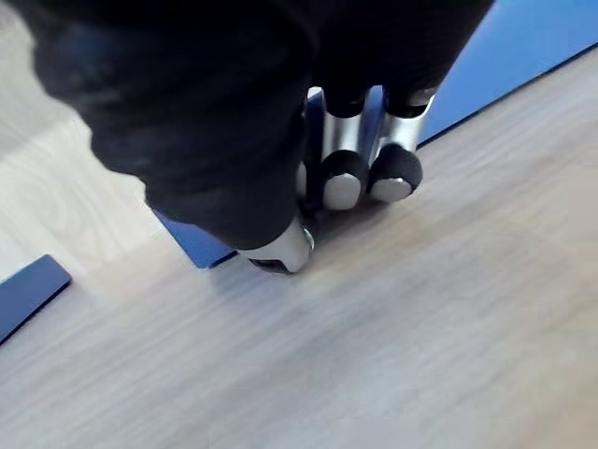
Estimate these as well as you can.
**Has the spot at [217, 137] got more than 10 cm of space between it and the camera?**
no

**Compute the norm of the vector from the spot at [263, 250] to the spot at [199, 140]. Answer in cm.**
4.5 cm

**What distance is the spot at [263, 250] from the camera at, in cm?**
9.0 cm

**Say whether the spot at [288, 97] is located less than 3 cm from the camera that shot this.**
no

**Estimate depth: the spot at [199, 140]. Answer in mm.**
52 mm

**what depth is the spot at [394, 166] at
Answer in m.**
0.114 m

